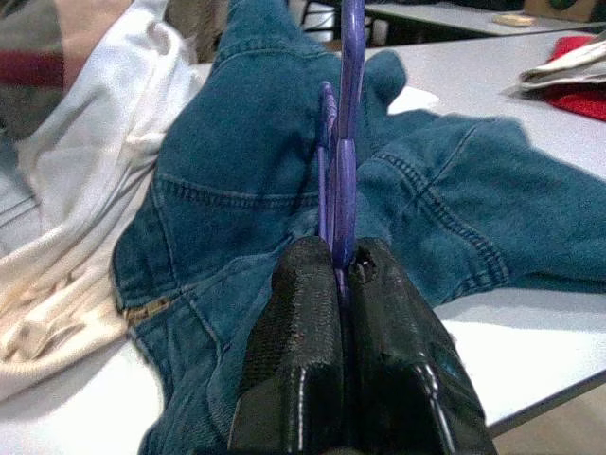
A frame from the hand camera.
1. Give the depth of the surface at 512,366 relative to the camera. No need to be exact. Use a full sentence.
The depth of the surface at 512,366 is 19 cm.
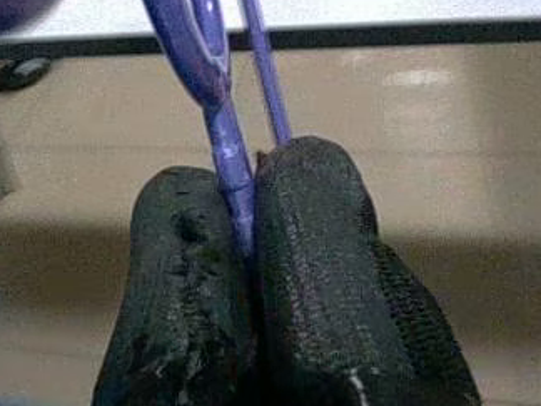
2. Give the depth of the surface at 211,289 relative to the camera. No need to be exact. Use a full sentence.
The depth of the surface at 211,289 is 7 cm.
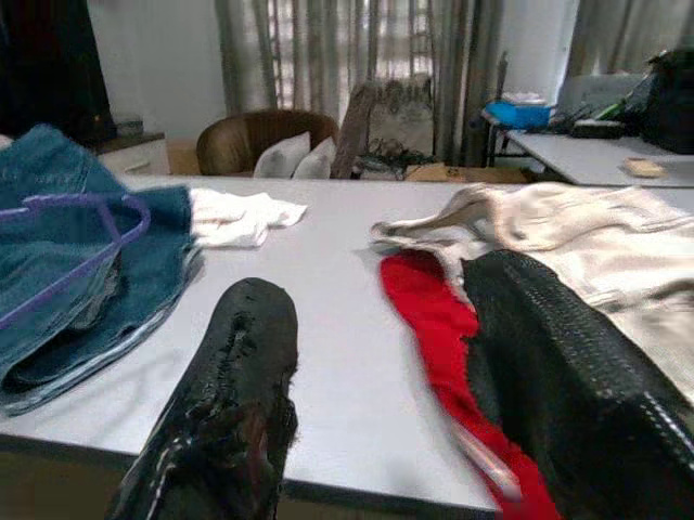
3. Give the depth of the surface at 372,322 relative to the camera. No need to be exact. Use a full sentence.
The depth of the surface at 372,322 is 38 cm.
